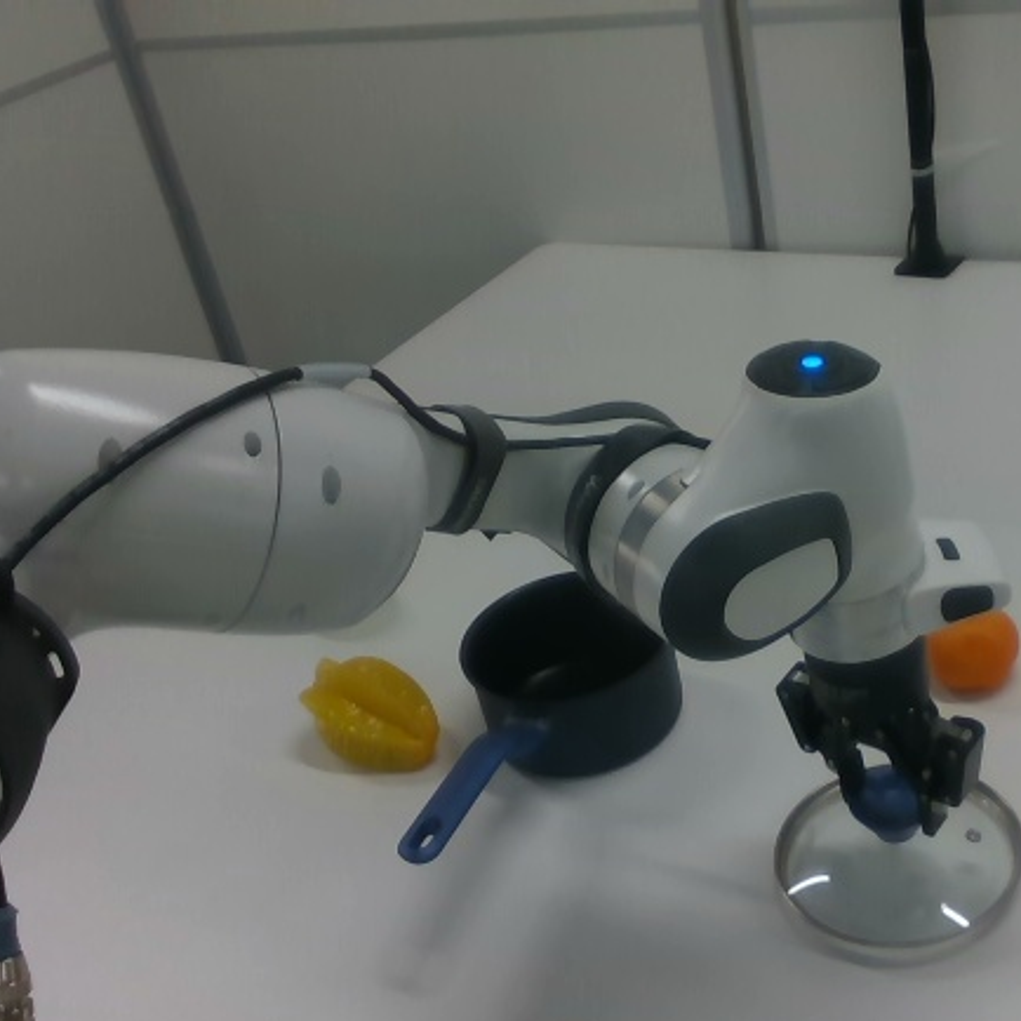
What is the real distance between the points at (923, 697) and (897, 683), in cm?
3.1
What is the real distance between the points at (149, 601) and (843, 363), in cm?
35.9
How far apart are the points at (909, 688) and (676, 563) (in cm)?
20.9
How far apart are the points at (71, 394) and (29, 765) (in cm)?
13.3
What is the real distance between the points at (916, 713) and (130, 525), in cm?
49.1
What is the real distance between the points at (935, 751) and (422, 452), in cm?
42.9
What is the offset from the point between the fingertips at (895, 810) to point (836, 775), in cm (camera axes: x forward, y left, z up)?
0.4, 3.9, 2.3
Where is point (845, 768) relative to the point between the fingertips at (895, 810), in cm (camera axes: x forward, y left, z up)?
-1.0, 3.4, 3.0
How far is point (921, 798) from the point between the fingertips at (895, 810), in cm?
5.3
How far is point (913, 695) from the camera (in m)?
0.854
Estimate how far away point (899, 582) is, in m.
0.789
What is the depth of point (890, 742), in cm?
88.0
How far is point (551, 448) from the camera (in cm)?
76.6
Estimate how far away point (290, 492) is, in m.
0.547
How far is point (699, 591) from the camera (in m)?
0.705
